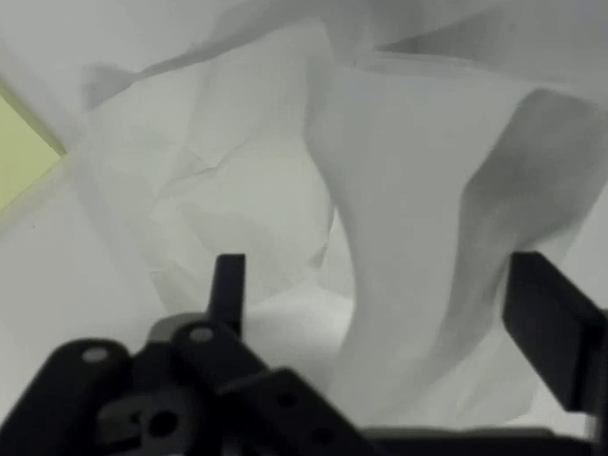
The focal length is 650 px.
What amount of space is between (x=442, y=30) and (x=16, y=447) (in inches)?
10.09

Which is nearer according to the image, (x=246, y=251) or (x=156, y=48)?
(x=156, y=48)

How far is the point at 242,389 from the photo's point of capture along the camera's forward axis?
98mm

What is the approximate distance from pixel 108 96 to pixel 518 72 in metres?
0.188

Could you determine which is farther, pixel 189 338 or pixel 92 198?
pixel 92 198

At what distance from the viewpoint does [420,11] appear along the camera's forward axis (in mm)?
289

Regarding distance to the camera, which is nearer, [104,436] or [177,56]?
[104,436]

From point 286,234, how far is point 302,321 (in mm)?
49

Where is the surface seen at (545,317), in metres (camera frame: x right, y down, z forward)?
(0.053, 0.020, 0.148)

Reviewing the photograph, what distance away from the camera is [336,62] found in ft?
0.965

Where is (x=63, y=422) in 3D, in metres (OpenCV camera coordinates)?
(-0.036, 0.029, 0.095)

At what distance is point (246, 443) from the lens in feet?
0.313

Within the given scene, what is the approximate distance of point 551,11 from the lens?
29.3cm

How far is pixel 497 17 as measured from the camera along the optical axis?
0.292 meters

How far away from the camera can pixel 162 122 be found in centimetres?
29.8

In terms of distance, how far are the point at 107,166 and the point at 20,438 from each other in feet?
0.743

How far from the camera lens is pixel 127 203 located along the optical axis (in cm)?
31.0

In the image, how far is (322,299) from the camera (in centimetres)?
33.1

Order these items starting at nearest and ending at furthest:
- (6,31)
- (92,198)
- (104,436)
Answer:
(104,436)
(6,31)
(92,198)

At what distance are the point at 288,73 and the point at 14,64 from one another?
0.408ft

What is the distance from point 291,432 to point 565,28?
0.266m

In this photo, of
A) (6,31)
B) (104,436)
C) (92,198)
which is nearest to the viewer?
(104,436)

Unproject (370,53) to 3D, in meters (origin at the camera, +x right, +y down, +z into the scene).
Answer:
(0.030, -0.079, 0.294)
